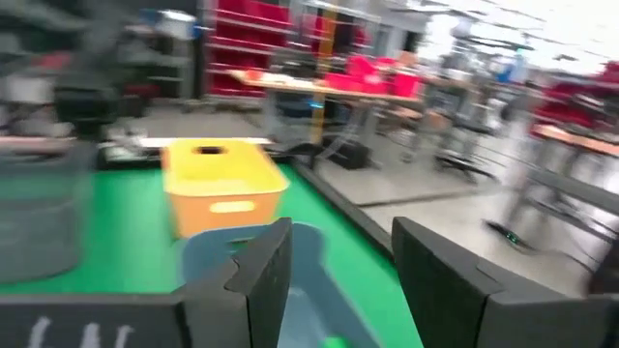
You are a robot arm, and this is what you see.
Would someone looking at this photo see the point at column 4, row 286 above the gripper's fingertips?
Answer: no
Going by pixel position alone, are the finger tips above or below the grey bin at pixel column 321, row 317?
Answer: above
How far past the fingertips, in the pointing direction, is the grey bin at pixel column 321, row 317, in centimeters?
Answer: 13.1cm
